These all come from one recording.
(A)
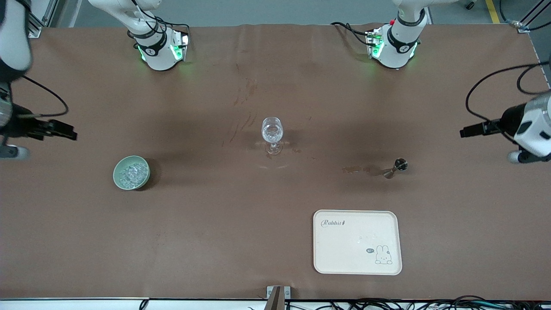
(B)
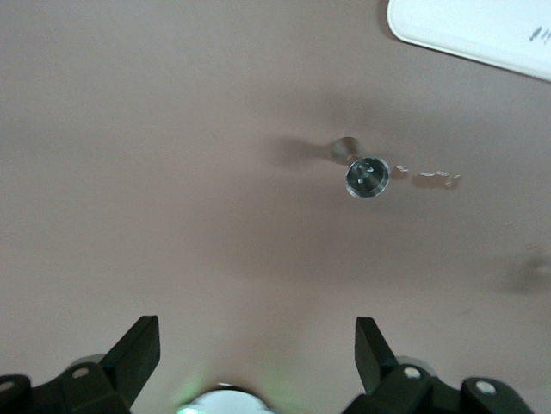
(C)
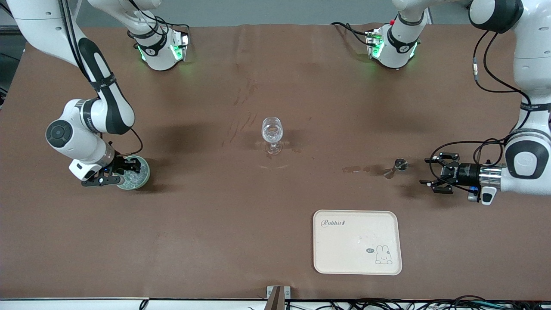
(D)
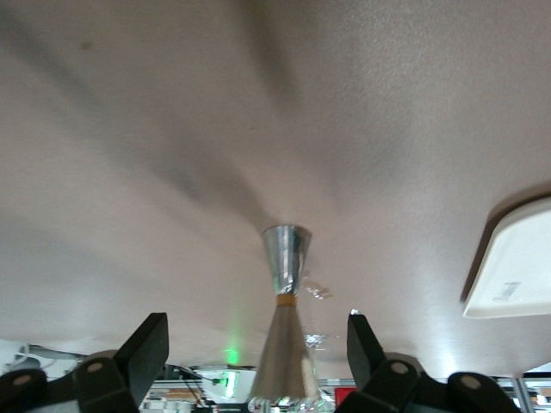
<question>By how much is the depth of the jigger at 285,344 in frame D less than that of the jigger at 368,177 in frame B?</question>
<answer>15.4 centimeters</answer>
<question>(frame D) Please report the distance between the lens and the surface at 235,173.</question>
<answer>19.3 centimeters</answer>
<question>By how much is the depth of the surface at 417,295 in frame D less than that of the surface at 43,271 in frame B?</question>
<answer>11.4 centimeters</answer>
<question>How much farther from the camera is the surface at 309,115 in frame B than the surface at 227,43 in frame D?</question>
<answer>32.0 centimeters</answer>
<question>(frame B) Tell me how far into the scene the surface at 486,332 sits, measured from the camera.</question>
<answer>62.2 centimeters</answer>
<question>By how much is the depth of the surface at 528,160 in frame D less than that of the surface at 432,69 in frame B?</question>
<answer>24.3 centimeters</answer>
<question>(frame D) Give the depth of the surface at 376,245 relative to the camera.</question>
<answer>27.9 centimeters</answer>
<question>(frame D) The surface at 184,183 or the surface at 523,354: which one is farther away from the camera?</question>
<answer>The surface at 523,354</answer>
